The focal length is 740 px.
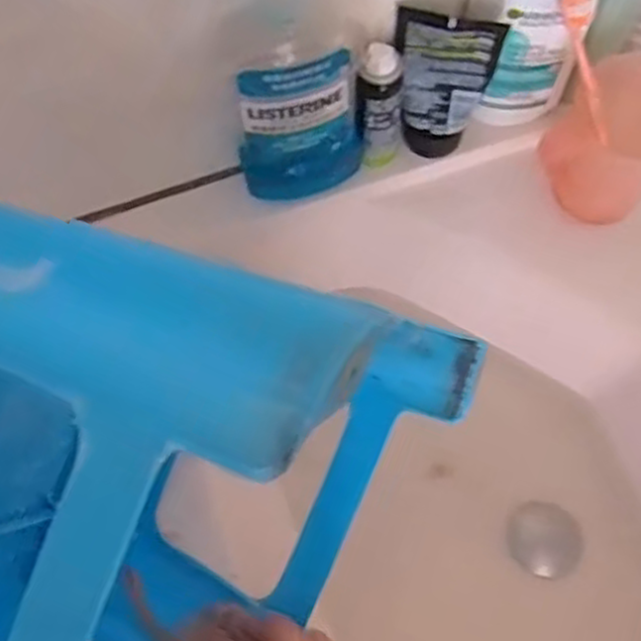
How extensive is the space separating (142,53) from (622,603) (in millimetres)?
535

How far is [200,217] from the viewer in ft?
2.04

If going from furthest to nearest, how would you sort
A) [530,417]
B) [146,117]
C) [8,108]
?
[530,417] → [146,117] → [8,108]

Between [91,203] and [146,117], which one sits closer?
[146,117]

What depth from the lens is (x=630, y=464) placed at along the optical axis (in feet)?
1.97

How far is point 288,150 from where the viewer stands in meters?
0.53

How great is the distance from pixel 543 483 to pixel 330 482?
24.9 cm

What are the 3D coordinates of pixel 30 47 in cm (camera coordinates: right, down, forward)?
(-16.2, -15.2, 41.4)

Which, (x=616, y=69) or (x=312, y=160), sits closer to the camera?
(x=312, y=160)

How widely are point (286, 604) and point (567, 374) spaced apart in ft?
1.02

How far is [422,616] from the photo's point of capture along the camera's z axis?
2.091 ft

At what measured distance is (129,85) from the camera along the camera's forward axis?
0.48m

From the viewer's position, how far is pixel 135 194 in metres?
0.59

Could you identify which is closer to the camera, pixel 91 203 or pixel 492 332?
pixel 91 203

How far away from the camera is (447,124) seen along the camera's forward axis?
22.24 inches

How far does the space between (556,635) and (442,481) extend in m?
0.15

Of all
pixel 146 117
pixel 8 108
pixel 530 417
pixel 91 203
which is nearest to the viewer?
pixel 8 108

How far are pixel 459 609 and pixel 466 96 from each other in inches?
16.55

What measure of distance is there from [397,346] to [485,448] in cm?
26.0

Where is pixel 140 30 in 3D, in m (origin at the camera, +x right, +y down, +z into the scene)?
(-0.106, -0.170, 0.438)

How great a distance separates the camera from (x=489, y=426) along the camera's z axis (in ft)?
2.13

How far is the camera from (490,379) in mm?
645

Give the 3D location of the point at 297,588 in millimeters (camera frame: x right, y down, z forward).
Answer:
(-14, 170, 470)
